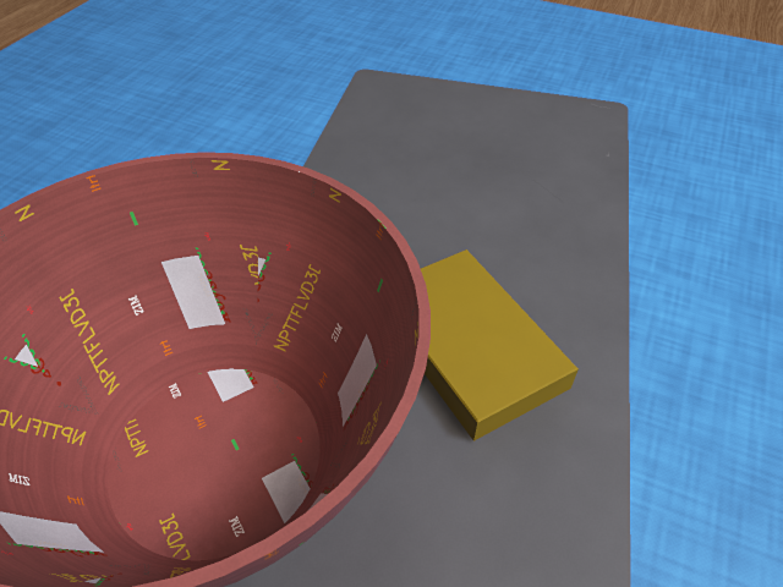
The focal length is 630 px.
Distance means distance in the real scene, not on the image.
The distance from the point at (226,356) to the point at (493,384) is 13.8 centimetres.
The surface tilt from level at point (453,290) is 0°.
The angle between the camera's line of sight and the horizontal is 48°.
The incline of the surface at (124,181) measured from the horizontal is 77°.
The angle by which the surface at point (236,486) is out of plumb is 90°.
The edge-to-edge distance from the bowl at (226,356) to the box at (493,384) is 4.4 centimetres.
